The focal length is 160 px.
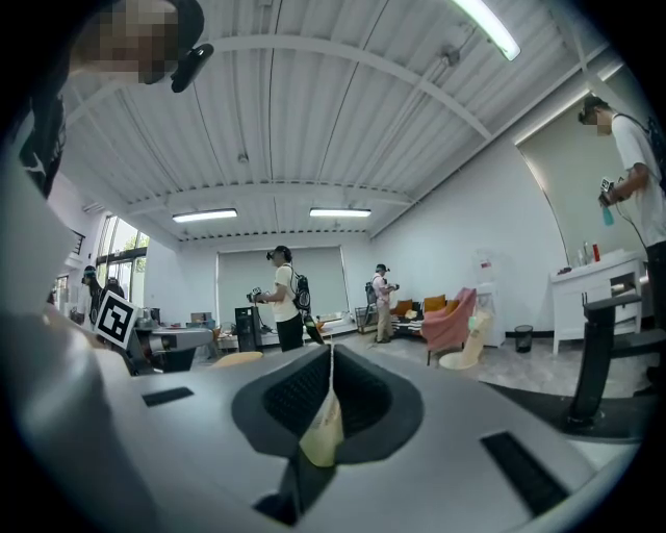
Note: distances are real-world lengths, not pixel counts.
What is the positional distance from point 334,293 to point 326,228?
1910 mm

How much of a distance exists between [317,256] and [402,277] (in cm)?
243.9

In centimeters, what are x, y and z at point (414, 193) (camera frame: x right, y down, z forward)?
(172.7, -162.2, 302.0)

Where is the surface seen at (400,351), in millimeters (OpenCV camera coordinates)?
(1101, 1432, 2375)

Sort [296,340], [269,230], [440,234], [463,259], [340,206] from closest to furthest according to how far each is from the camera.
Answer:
[296,340] < [463,259] < [440,234] < [340,206] < [269,230]

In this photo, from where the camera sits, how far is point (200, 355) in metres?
2.606

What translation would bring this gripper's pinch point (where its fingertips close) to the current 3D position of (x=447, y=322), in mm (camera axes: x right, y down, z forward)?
(1275, 566, 1386)

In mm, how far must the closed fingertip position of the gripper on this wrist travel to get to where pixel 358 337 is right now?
4040

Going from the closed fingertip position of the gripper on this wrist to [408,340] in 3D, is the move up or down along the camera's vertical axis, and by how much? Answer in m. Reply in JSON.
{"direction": "down", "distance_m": 1.401}

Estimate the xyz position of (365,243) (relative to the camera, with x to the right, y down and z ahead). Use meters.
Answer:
(0.995, -0.799, 5.050)

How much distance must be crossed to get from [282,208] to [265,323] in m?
2.861

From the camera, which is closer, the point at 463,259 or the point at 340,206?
the point at 463,259

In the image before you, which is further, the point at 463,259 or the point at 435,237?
the point at 435,237

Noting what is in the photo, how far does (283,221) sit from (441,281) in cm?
379.1

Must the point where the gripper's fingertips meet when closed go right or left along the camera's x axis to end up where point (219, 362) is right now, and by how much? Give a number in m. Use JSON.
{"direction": "left", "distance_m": 1.308}

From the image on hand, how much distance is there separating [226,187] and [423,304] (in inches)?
172.97

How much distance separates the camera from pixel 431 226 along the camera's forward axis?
2927 millimetres

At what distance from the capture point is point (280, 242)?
4.255 metres

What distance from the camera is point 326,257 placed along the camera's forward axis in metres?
4.688

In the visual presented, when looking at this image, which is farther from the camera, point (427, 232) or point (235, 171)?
point (427, 232)

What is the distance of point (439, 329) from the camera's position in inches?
61.40

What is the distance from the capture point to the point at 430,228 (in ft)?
9.689

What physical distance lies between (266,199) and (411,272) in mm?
3549

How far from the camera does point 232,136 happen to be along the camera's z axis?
135.8 centimetres

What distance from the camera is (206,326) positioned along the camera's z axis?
2862 mm

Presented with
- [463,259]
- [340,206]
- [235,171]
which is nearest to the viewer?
[235,171]

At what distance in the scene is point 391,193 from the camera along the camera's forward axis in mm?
3034
